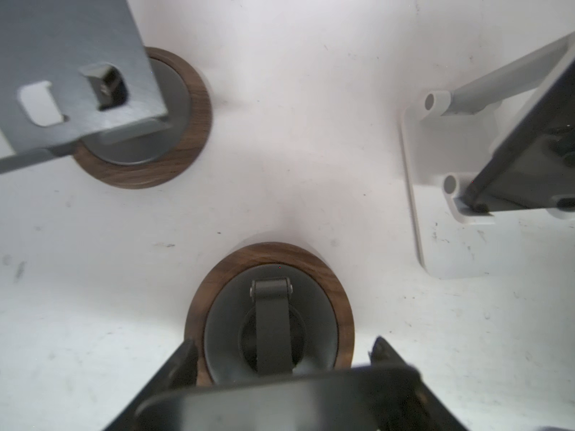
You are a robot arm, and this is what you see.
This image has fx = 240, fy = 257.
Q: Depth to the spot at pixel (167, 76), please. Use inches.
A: 6.1 inches.
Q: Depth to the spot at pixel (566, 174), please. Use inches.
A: 4.0 inches.
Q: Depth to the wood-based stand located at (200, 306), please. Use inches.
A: 5.0 inches.
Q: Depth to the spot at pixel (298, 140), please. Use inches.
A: 6.5 inches.
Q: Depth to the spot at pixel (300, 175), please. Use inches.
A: 6.4 inches.
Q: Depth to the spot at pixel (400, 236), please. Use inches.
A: 6.3 inches.
